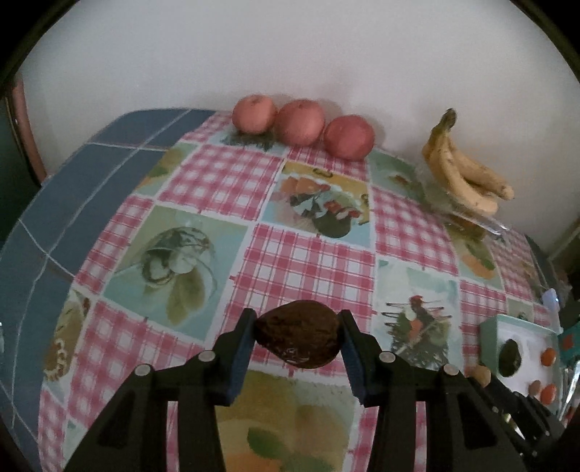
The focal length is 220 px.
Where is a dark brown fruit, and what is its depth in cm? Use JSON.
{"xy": [301, 332], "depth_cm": 9.4}
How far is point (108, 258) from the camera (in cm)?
16.9
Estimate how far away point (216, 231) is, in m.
0.21
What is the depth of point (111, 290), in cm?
15.4
